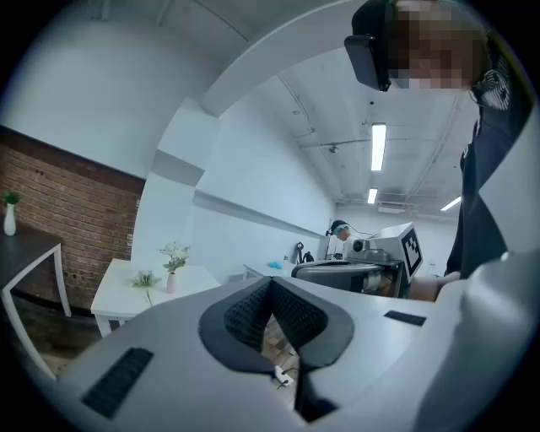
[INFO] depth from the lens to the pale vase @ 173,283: 0.598 meters
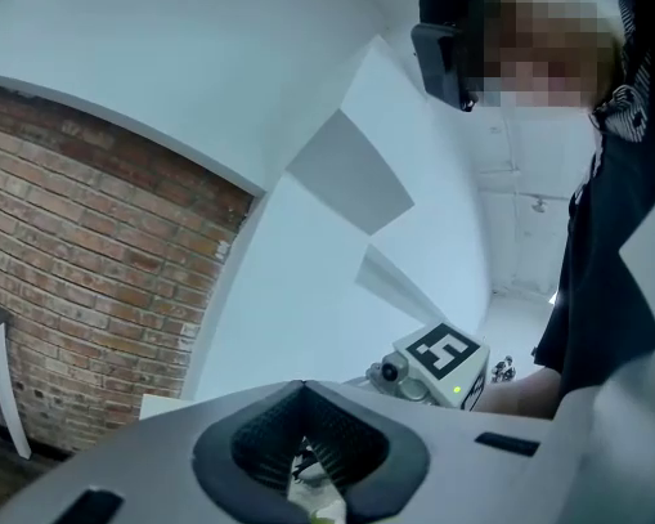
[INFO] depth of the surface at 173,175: 0.476 meters
